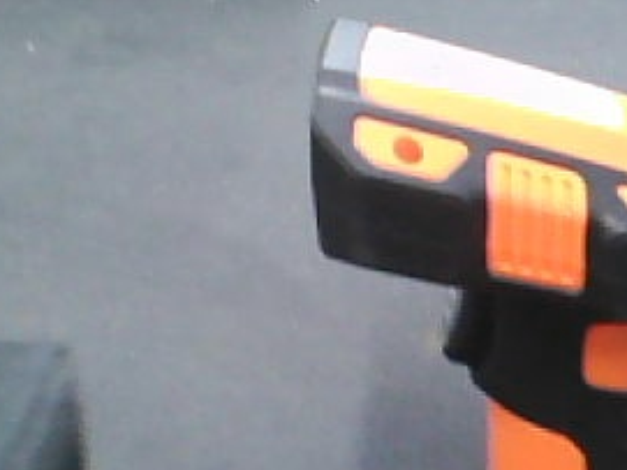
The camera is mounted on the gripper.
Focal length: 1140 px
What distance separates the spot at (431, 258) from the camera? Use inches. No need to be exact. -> ~9 in
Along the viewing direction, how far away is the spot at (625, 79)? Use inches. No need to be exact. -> ~26 in
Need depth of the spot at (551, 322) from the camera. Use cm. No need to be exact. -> ~27 cm
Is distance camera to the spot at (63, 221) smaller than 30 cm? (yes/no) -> No
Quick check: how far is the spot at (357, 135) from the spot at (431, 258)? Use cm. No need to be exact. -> ~3 cm
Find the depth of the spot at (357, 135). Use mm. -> ~236 mm
